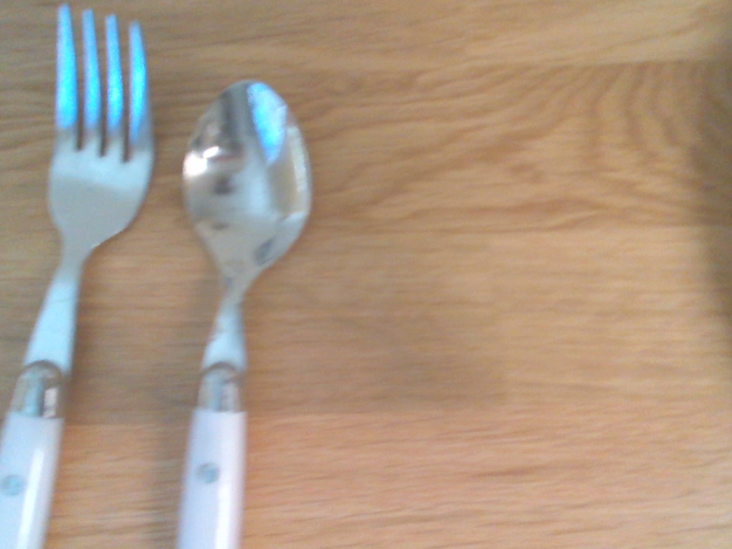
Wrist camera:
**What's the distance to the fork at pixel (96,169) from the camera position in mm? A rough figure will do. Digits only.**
205

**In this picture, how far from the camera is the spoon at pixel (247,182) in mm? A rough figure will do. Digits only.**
192

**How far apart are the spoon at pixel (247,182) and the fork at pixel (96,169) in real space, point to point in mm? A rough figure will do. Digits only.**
47

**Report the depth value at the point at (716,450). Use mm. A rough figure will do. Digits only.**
204

